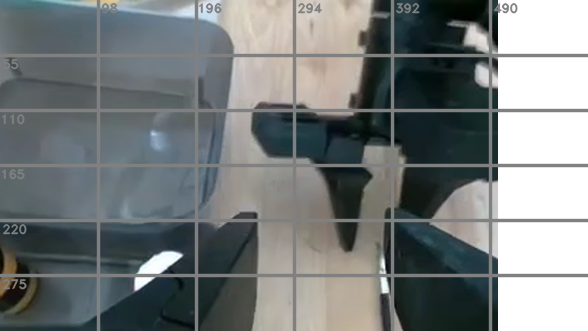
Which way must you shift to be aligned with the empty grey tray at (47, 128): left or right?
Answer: left
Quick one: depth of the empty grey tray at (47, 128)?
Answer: about 13.4 inches
